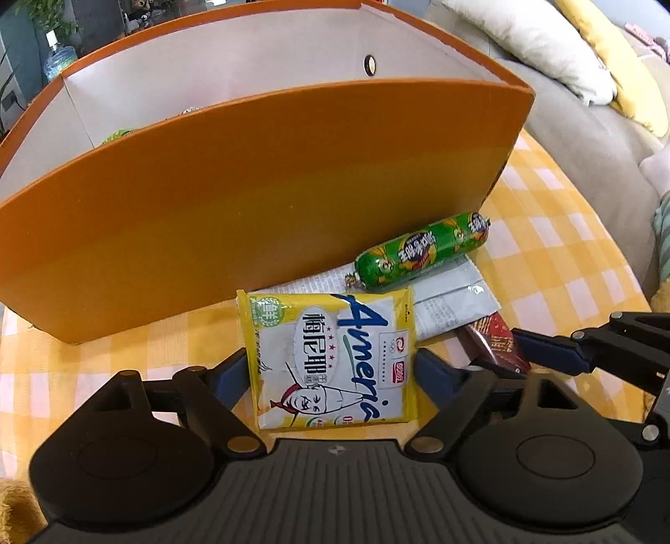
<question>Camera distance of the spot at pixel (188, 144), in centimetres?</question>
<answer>8.4 centimetres.</answer>
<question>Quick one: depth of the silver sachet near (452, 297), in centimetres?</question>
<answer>15.9 centimetres.</answer>
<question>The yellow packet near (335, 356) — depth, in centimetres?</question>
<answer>13.1 centimetres.</answer>
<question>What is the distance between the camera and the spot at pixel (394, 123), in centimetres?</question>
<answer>10.6 centimetres.</answer>
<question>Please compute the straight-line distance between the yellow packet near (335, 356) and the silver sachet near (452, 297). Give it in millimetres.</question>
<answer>72 millimetres.</answer>
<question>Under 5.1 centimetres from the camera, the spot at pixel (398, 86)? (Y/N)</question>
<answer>N.</answer>
